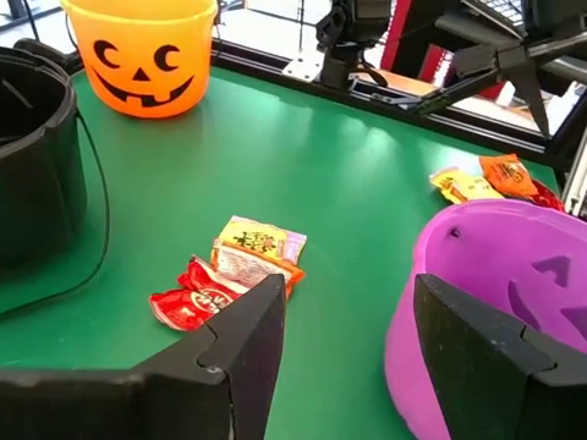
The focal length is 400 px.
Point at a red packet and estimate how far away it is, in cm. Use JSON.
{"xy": [187, 306], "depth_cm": 31.9}
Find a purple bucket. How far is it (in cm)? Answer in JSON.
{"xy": [532, 260], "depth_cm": 31.4}
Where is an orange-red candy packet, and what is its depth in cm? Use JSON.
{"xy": [505, 171], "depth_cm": 51.6}
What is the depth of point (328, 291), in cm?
37.2
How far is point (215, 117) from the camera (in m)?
0.547
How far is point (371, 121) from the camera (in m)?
0.604
